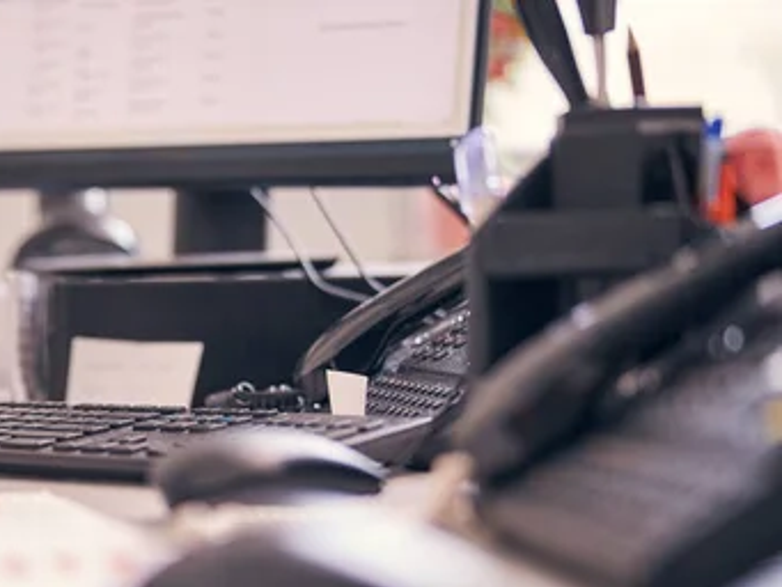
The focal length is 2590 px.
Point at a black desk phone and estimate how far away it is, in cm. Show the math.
Pixel: (391, 354)
Endpoints: (214, 404), (468, 317)
Apparent size = √((468 - 214)² + (404 - 317)²) = 268 px
True size ≈ 15.3 cm
Distance = focal length · true size / apparent size = 2590 · 15.3 / 268 = 147.9 cm
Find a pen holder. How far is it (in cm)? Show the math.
Pixel: (585, 221)
Endpoints: (471, 329), (702, 113)
Apparent size = √((702 - 471)² + (329 - 113)²) = 316 px
True size ≈ 14.1 cm
Distance = focal length · true size / apparent size = 2590 · 14.1 / 316 = 115.6 cm
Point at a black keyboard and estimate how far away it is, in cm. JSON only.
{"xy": [37, 434], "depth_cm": 137.9}
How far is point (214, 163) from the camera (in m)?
1.78
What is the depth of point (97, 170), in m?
1.82
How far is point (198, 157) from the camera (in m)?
1.79
